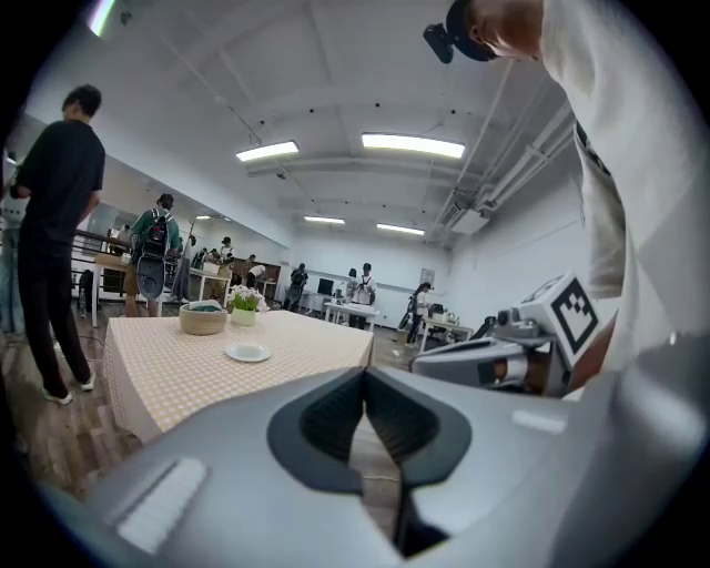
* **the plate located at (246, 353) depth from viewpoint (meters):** 0.5
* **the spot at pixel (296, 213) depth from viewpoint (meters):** 5.3
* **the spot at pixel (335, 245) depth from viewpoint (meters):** 5.6
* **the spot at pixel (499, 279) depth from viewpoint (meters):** 2.4
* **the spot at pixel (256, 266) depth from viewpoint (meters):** 5.0
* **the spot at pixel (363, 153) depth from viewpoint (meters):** 2.7
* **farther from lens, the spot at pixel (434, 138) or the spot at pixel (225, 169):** spot at pixel (225, 169)
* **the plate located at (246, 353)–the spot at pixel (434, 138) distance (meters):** 2.5
